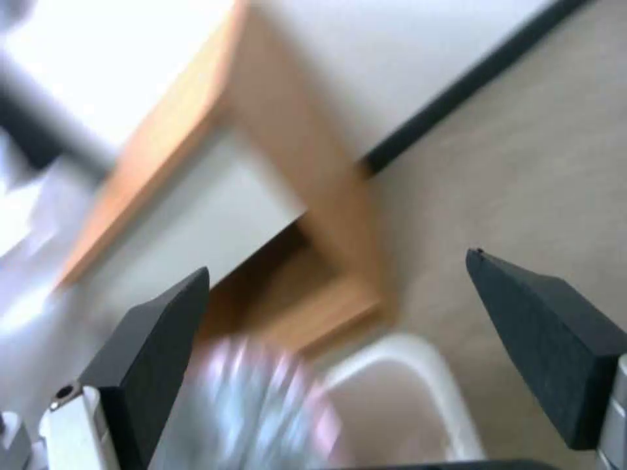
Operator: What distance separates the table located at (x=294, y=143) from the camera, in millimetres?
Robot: 478 millimetres
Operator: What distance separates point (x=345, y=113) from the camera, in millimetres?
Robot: 740 millimetres
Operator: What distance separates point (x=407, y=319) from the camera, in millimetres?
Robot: 594 millimetres
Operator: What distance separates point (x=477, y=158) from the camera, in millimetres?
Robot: 652 millimetres
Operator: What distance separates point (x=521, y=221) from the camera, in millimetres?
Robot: 538 millimetres
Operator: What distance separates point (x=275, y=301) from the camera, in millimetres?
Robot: 742 millimetres
